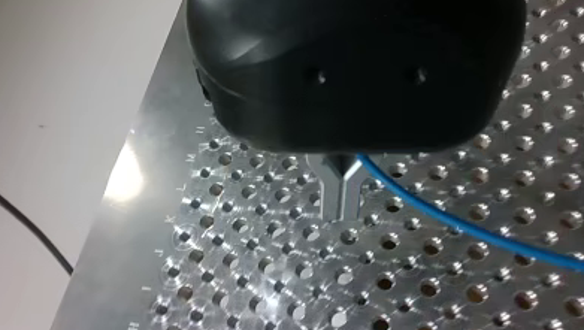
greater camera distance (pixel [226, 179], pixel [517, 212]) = pixel [226, 179]
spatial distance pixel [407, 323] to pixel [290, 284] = 0.06 m
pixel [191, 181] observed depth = 0.27 m
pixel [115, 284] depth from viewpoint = 0.25 m
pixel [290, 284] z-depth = 0.23 m
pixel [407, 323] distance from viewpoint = 0.20 m
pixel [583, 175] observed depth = 0.22 m
